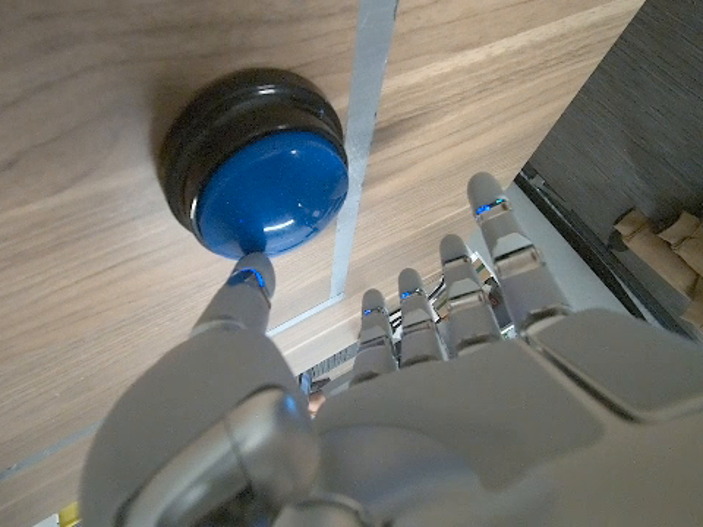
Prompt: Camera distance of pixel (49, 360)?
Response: Around 18.9 centimetres.

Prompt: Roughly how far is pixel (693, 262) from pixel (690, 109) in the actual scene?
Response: Around 46.4 centimetres.

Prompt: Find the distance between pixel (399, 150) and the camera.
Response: Around 21.9 centimetres.

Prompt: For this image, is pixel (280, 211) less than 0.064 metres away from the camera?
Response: No.

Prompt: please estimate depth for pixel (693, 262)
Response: Around 118.8 centimetres.

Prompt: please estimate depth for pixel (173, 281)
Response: Around 19.6 centimetres.

